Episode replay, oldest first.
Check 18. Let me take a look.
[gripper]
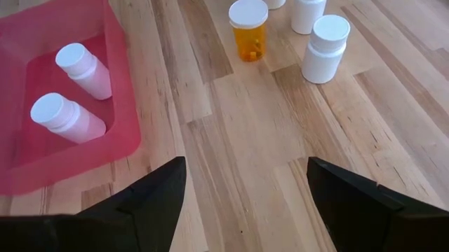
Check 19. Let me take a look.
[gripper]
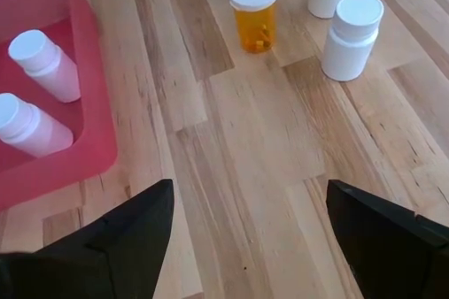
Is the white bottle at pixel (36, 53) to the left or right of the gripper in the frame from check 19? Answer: Left.
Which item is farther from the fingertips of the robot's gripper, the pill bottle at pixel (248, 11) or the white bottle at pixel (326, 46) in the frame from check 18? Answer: The pill bottle.
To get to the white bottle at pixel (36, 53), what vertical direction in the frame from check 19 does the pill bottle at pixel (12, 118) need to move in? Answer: Up.
